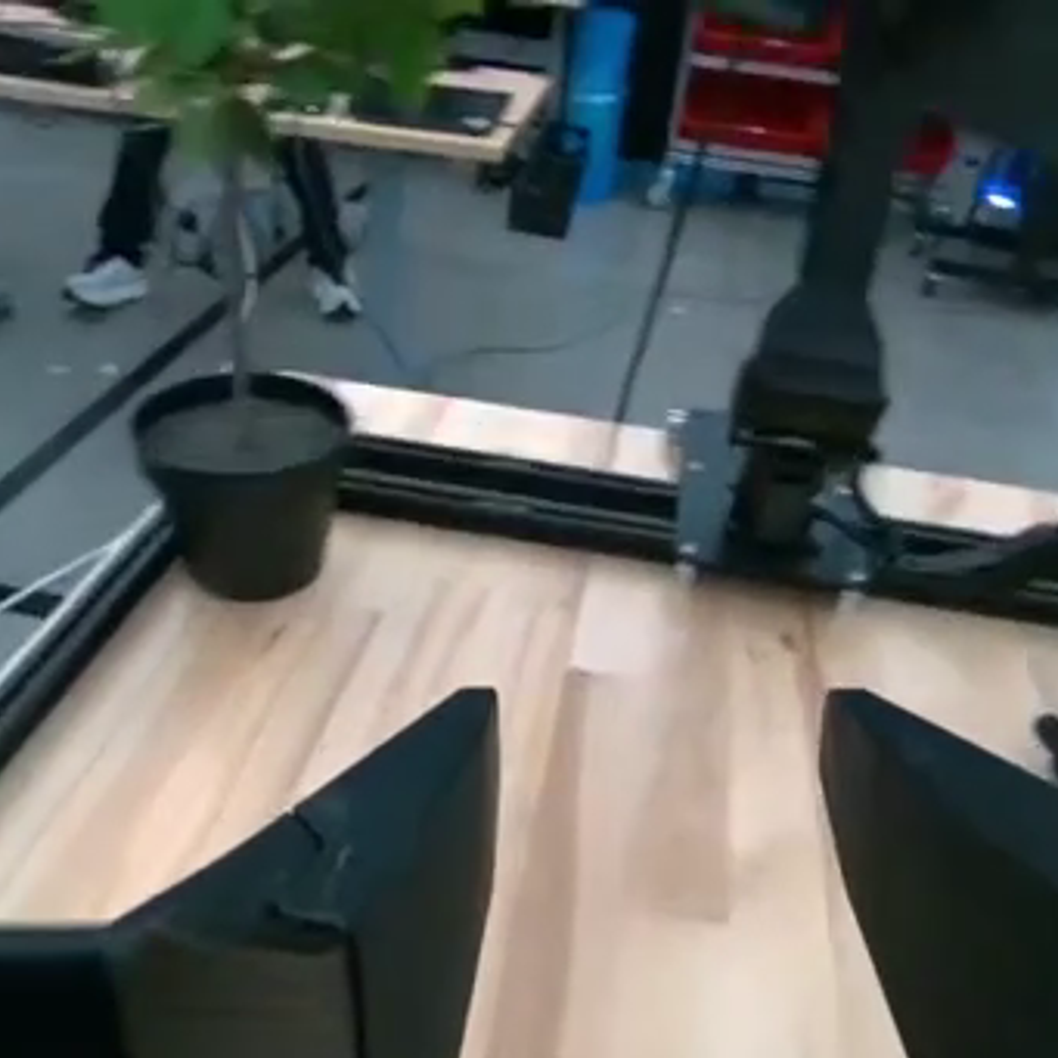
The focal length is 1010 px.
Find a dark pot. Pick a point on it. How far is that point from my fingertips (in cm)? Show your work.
Where the fingertips would meet: at (669, 743), depth ≈ 11.0 cm
Dark pot: at (246, 485), depth ≈ 52.7 cm
Forward = object depth − fingertip depth = 52.7 − 11.0 = 41.7 cm
Right of the fingertips ≈ -18.3 cm
Down from the fingertips ≈ -6.2 cm
Total distance = √(forward² + right² + down²) = √(41.7² + (-18.3)² + (-6.2)²) = 46.0 cm
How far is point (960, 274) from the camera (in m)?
3.911
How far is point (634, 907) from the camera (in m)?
0.444
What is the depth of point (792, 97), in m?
4.231
